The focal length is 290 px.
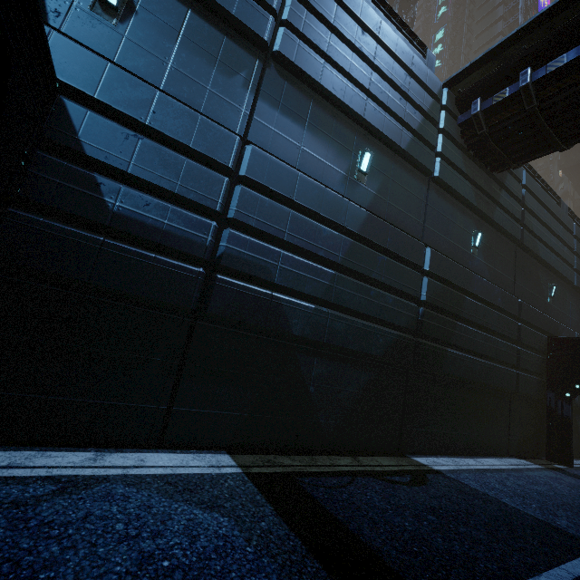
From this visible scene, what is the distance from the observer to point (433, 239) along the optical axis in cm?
923

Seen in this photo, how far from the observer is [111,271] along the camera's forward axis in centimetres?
446

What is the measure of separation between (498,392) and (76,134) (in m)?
13.8

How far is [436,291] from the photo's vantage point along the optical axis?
8711 mm

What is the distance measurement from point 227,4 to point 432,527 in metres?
9.90

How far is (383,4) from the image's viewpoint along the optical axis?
9281 mm

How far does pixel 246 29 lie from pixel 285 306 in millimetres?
5915

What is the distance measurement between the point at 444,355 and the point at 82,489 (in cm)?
879

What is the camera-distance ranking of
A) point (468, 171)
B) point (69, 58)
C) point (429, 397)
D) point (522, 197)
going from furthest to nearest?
point (522, 197) → point (468, 171) → point (429, 397) → point (69, 58)

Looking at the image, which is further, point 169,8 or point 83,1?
point 169,8

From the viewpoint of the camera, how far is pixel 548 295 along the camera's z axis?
44.3 ft

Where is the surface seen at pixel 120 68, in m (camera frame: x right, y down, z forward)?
(-2.82, -3.68, 4.82)

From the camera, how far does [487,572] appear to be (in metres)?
3.31

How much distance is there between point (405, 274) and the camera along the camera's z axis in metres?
8.04

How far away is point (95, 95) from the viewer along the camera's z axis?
179 inches

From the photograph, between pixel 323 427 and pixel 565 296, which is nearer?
pixel 323 427

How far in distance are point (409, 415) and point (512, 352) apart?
5.92 metres

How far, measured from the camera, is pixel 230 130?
596 centimetres

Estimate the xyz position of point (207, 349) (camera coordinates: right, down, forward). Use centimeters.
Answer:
(-150, 109, 532)

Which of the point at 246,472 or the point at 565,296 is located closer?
the point at 246,472

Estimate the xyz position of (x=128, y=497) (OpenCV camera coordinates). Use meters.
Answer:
(-1.85, 2.36, 3.31)

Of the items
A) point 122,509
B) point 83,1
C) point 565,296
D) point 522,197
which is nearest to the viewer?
point 122,509

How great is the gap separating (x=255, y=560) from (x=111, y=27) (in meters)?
7.86
